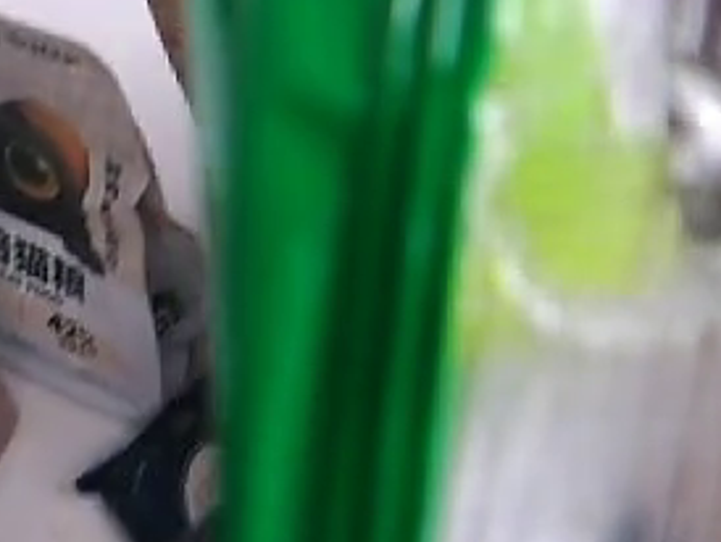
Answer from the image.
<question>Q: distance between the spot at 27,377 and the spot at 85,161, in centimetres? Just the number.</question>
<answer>15.8</answer>
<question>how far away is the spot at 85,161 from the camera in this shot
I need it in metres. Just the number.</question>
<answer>0.502</answer>
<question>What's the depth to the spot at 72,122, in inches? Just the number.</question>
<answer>18.9</answer>
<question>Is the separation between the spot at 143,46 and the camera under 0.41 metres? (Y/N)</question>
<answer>N</answer>
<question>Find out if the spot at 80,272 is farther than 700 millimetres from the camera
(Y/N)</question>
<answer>N</answer>
